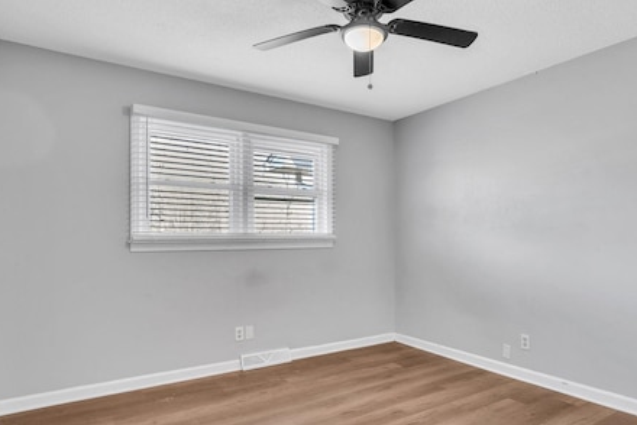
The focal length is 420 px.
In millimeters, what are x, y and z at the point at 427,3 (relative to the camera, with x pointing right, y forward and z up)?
(657, 2539, 1232)

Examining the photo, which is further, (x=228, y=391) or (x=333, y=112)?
(x=333, y=112)

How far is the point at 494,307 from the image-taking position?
3719mm

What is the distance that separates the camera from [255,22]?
2839 mm

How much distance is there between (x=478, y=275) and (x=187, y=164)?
2.85m

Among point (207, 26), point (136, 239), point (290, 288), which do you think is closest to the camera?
point (207, 26)

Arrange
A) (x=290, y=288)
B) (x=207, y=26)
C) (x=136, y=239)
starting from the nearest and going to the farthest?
(x=207, y=26) → (x=136, y=239) → (x=290, y=288)

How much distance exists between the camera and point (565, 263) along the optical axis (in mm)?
3187

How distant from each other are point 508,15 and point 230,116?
2.44m

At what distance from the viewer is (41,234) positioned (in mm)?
3202

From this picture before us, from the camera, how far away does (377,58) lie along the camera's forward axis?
3.30 meters

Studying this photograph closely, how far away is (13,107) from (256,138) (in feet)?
5.93

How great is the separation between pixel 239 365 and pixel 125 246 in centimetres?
144

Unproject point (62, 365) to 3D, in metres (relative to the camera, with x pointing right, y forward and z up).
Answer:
(-1.87, 3.19, -1.13)

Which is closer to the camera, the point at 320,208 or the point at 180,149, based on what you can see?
the point at 180,149

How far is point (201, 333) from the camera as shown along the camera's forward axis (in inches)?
146

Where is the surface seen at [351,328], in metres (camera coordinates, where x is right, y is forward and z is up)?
(0.37, 4.54, -1.29)

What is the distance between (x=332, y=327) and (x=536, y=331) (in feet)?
6.56

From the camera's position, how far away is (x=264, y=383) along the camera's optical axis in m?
3.49

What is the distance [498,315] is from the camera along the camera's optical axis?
3671 mm

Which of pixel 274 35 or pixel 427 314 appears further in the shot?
pixel 427 314

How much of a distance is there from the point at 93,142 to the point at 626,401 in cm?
436

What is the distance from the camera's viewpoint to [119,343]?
3388 millimetres
